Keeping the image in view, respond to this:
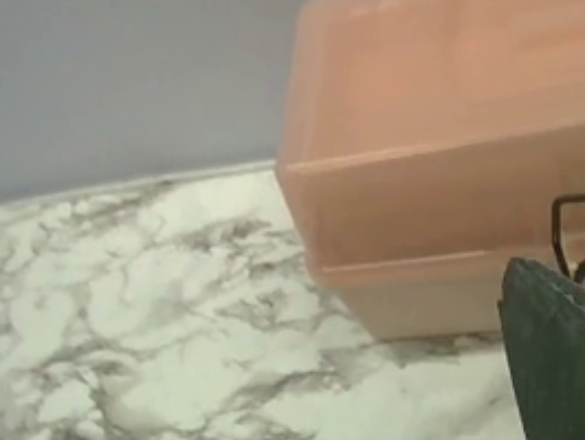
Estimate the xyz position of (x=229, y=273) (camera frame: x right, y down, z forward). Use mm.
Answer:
(-58, 49, 805)

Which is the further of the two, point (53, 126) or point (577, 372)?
point (53, 126)

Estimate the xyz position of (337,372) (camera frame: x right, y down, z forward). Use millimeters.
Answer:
(36, 121, 697)

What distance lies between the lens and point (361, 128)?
0.551 meters

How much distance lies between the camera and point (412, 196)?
0.545m

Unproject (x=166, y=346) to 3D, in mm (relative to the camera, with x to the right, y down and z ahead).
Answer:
(-114, 112, 780)

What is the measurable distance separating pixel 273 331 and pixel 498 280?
22.8cm

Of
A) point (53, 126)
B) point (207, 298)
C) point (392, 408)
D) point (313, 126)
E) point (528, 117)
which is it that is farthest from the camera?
point (53, 126)

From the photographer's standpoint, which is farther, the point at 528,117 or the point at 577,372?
the point at 528,117

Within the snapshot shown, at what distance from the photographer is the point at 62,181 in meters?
0.973

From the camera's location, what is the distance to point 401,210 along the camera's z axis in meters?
0.555

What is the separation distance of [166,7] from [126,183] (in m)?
0.256

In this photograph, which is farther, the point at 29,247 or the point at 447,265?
the point at 29,247

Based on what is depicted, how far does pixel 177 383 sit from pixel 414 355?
20.9cm

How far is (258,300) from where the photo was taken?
77.4 centimetres

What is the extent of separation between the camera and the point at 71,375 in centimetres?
80.0

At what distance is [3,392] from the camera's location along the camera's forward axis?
2.684ft

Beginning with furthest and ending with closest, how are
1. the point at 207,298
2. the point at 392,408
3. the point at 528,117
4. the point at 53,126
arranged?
1. the point at 53,126
2. the point at 207,298
3. the point at 392,408
4. the point at 528,117

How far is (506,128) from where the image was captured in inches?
20.10

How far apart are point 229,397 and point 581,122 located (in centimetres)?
37.4

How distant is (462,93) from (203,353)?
347mm

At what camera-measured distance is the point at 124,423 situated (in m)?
0.744

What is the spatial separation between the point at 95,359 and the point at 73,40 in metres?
0.296
